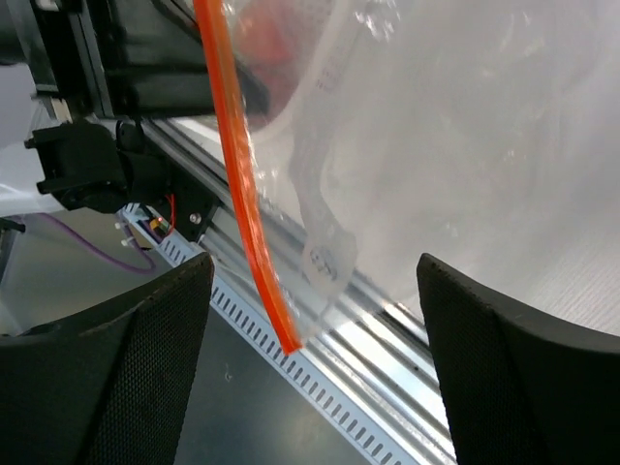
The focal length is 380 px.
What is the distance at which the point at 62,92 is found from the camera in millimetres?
175

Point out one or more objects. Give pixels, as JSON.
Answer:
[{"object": "clear bag", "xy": [436, 145]}]

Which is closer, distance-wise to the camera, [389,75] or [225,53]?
[225,53]

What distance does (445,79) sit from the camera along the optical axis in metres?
0.34

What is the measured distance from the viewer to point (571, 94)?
0.30 m

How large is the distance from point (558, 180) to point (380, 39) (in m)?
0.20

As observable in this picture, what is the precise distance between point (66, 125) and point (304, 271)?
0.934 ft

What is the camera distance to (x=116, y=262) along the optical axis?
1.782 feet

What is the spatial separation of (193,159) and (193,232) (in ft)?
0.30

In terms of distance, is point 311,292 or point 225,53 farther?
point 311,292

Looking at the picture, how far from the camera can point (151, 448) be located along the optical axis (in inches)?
3.81

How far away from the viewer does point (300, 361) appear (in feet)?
1.35

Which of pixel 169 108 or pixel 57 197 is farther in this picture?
pixel 57 197

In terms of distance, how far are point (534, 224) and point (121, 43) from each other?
12.39 inches

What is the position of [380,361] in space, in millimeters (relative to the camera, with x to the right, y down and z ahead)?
(65, 125, 372)

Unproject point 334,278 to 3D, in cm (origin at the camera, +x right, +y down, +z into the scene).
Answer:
(2.1, 4.5, 39.2)

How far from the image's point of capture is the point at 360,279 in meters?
0.38

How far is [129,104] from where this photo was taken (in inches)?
7.77
